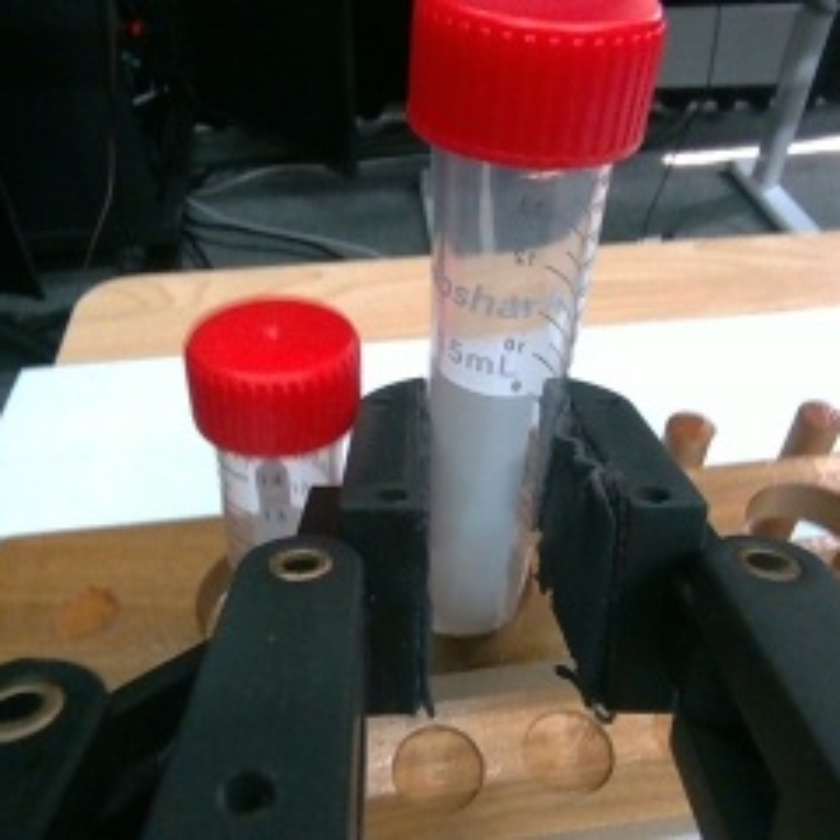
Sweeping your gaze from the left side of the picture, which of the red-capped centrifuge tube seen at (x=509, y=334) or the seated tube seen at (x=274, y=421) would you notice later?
the red-capped centrifuge tube
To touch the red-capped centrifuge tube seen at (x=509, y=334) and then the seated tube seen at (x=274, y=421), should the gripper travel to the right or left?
left
